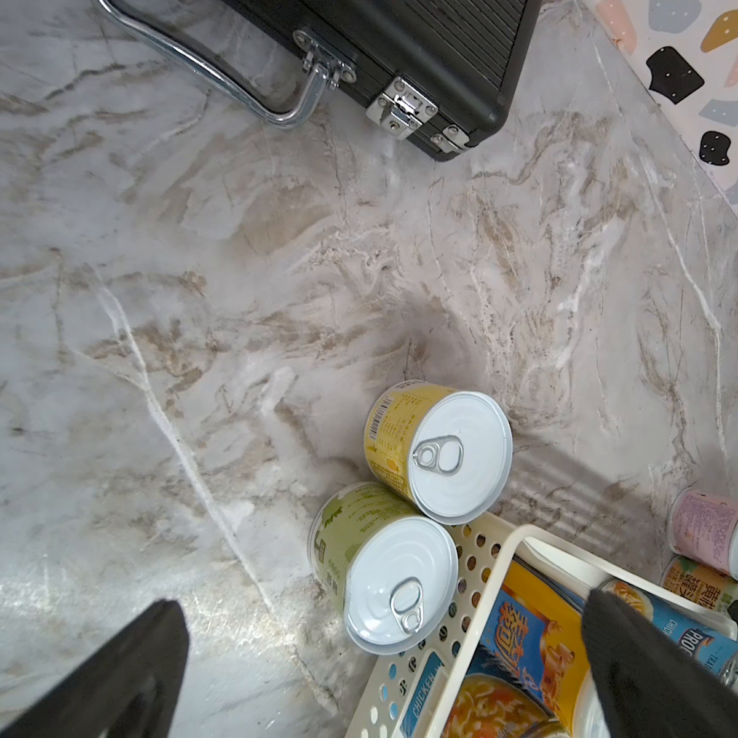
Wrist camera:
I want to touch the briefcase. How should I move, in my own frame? 2.1 cm to the right, 12.9 cm up, 18.8 cm forward
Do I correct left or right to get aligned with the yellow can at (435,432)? Right
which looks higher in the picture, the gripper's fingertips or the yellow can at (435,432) The yellow can at (435,432)
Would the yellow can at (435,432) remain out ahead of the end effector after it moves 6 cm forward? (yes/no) Yes
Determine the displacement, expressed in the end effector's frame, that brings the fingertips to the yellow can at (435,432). 2.9 cm to the right, 4.0 cm down, 13.5 cm forward
